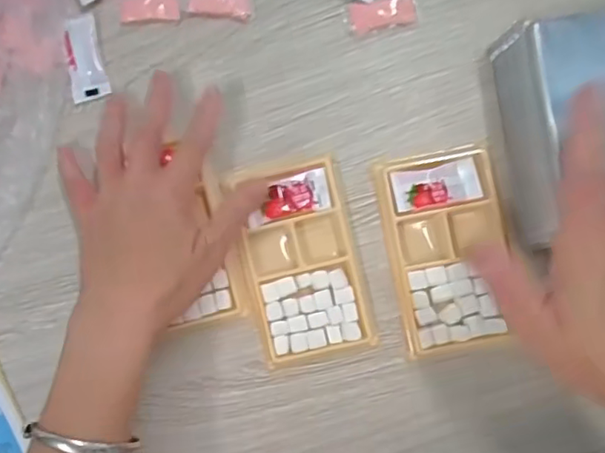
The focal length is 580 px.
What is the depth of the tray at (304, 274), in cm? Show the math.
Endpoints: (278, 166), (326, 356)
Physical size ~ 13.4 cm
Size in the image = sqrt((326 - 278)**2 + (356 - 166)**2) = 196 px
Depth = focal length * physical size / size in the image = 580 * 13.4 / 196 = 39.7 cm
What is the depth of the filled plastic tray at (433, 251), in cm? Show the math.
Endpoints: (429, 153), (468, 345)
Physical size ~ 13.2 cm
Size in the image = sqrt((468 - 429)**2 + (345 - 153)**2) = 196 px
Depth = focal length * physical size / size in the image = 580 * 13.2 / 196 = 39.1 cm
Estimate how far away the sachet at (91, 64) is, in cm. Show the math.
Endpoints: (73, 17), (94, 99)
Physical size ~ 5.9 cm
Size in the image = sqrt((94 - 73)**2 + (99 - 17)**2) = 85 px
Depth = focal length * physical size / size in the image = 580 * 5.9 / 85 = 40.3 cm
